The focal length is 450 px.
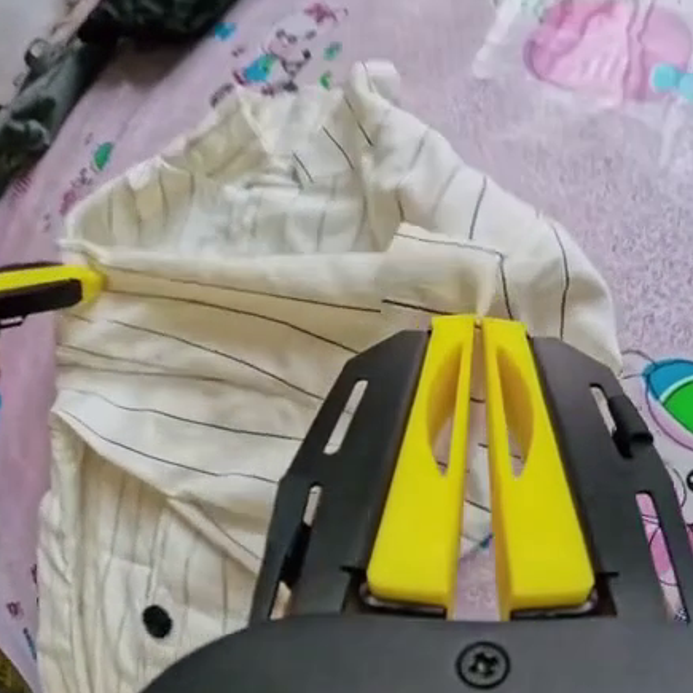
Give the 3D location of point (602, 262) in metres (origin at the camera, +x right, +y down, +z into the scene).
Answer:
(0.133, -0.044, 0.205)

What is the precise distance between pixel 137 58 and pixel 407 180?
1.970 ft

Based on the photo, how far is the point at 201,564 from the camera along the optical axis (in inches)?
10.26

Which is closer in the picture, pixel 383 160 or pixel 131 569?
pixel 383 160

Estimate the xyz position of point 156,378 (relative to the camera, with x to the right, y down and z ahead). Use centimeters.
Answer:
(-13.7, 2.3, 31.4)

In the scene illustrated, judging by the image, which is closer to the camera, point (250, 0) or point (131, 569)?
point (131, 569)

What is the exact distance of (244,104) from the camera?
0.315 meters

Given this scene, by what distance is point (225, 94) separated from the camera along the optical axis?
40.3 centimetres

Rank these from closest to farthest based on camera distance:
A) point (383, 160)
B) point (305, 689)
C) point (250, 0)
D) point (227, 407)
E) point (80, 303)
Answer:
point (305, 689) → point (383, 160) → point (227, 407) → point (80, 303) → point (250, 0)

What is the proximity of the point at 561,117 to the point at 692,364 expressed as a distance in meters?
0.173

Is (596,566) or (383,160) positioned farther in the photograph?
(383,160)

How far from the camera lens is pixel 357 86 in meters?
0.259

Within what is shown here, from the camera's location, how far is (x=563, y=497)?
6.6 cm

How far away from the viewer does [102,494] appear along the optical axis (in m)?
0.334

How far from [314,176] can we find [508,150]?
13.1cm

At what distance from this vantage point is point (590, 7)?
24.4cm

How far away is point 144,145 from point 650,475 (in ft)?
1.753

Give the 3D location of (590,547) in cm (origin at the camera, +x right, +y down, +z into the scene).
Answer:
(3.6, 3.2, 5.8)

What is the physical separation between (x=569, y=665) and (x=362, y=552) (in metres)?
0.034

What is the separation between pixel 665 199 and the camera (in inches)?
7.68

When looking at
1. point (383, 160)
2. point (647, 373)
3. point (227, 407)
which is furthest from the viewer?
point (227, 407)

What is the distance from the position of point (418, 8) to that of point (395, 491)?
40.3 cm

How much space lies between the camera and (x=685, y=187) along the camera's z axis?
0.191 metres
